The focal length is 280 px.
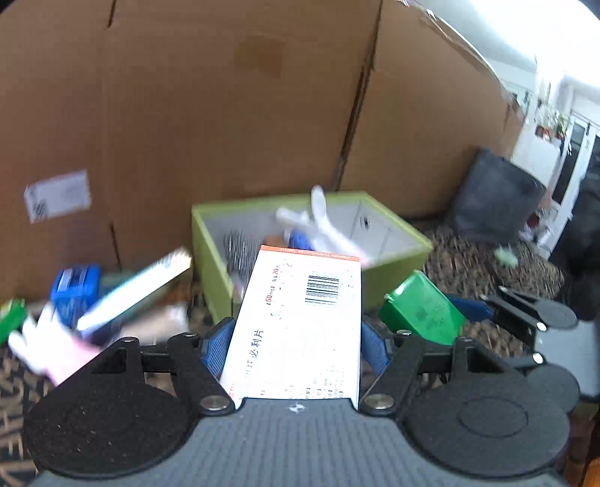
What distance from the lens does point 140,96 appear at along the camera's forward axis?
204 millimetres

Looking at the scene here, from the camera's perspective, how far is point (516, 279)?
49.5 centimetres

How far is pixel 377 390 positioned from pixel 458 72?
0.611 m

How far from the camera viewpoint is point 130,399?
0.054m

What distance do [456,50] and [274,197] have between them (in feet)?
1.540

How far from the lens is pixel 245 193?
1.129ft

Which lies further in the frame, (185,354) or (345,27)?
(345,27)

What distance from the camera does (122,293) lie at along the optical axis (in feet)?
0.763

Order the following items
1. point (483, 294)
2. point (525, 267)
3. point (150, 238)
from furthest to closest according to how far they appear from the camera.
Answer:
point (525, 267) > point (483, 294) > point (150, 238)

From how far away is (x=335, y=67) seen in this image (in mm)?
299

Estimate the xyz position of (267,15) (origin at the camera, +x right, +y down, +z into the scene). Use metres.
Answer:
(-0.030, -0.254, 0.214)

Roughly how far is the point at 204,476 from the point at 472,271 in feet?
1.915

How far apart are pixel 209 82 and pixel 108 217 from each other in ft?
0.588

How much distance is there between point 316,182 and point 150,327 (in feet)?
0.961

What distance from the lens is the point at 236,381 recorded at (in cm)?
10.0

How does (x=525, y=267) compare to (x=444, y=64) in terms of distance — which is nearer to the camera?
(x=444, y=64)

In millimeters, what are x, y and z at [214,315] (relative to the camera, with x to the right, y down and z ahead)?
(-91, 67, 296)

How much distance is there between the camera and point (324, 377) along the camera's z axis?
10.2 cm

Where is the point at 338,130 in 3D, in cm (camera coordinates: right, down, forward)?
(5.9, -17.6, 36.5)

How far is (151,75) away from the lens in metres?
0.197

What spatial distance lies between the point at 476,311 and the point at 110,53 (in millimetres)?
397

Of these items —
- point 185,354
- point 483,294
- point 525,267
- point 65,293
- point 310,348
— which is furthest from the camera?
point 525,267

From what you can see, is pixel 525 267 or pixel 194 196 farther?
pixel 525 267
